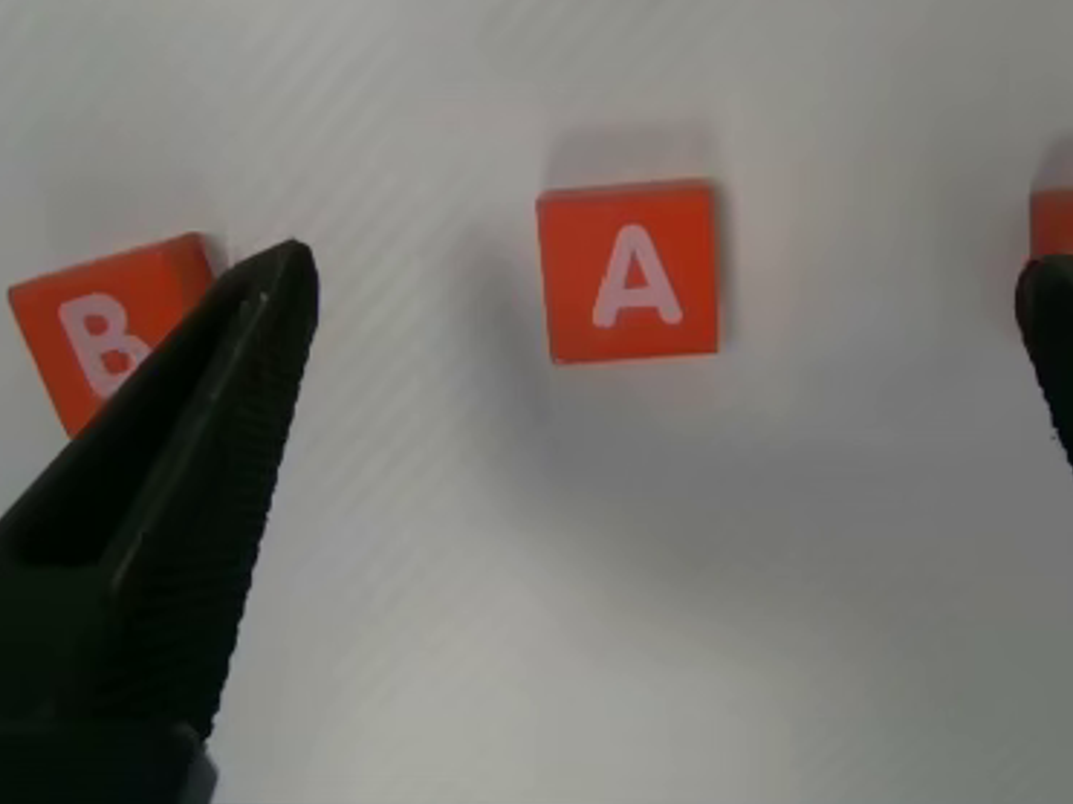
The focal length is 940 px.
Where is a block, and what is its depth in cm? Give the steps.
Position in the image: (629, 273)
Edges: (542, 277), (715, 265)
Size in the image = √((715 - 542)² + (277 - 265)²) = 173 px
Actual size ≈ 3.0 cm
Depth = focal length × actual size / size in the image = 940 × 3.0 / 173 = 16.3 cm
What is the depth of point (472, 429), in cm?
18.2
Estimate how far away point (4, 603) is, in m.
0.071
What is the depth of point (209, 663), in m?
0.089
